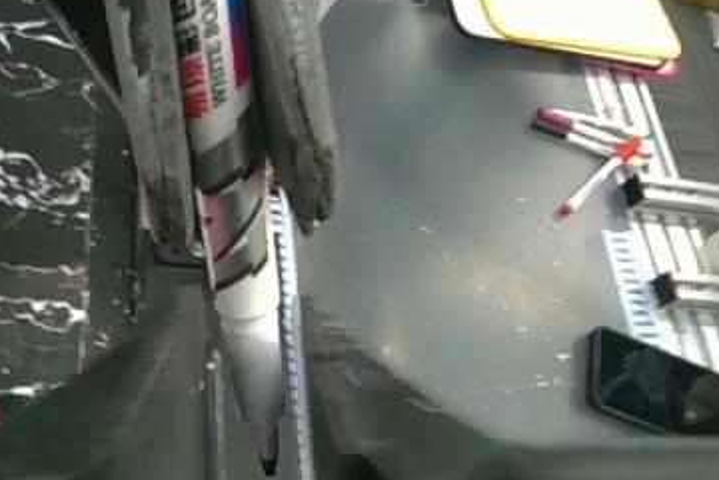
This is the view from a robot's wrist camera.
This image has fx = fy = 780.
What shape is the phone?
Rectangular with rounded corners
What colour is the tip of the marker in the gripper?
The tip of the marker in the gripper is black.
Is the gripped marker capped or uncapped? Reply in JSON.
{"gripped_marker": "uncapped"}
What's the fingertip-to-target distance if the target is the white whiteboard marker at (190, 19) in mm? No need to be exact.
69 millimeters
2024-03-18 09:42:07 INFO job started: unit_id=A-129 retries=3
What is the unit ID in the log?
The unit ID in the log is A-129.
